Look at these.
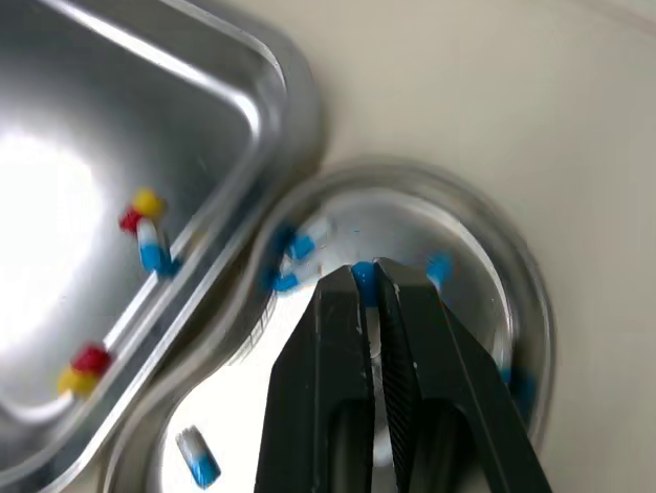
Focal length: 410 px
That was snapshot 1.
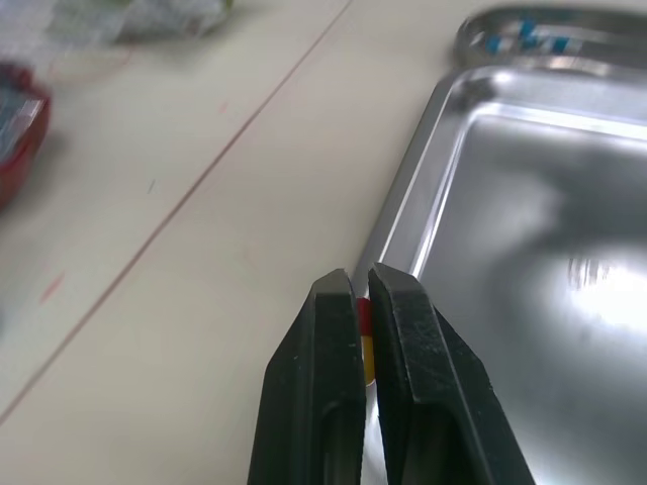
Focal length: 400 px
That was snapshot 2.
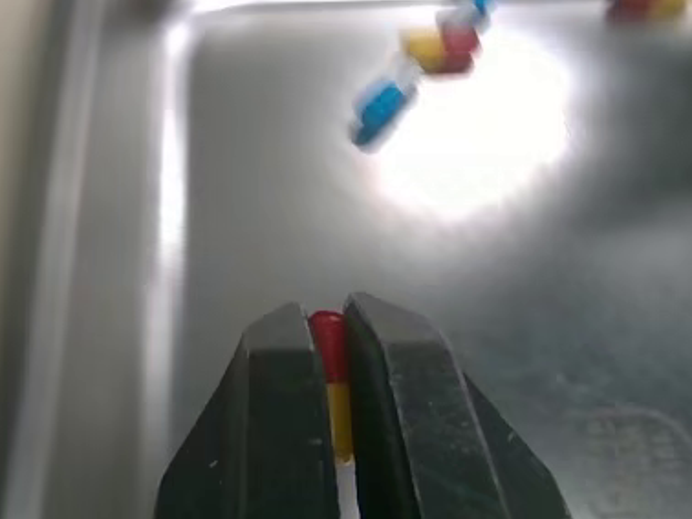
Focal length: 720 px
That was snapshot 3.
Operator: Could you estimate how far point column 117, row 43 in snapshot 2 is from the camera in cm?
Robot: 35.7 centimetres
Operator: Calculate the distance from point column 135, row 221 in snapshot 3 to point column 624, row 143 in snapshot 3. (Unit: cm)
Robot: 10.9 centimetres
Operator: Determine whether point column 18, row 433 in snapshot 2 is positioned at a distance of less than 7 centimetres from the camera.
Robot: No
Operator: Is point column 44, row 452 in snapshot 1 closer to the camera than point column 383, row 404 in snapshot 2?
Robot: No
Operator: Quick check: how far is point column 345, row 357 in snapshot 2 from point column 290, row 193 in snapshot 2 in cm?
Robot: 20.0 centimetres
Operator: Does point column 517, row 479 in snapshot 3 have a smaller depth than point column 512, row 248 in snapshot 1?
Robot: Yes
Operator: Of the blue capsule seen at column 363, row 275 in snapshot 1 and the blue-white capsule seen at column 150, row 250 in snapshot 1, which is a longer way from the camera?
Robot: The blue-white capsule
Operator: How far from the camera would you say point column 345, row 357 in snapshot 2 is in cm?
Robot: 6.3 centimetres
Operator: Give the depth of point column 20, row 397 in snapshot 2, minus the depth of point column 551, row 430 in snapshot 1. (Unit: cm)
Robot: 5.1 centimetres
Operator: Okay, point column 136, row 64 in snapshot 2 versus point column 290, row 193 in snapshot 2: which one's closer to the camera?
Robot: Point column 290, row 193 in snapshot 2
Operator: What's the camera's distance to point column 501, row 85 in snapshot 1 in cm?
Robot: 17.5 centimetres
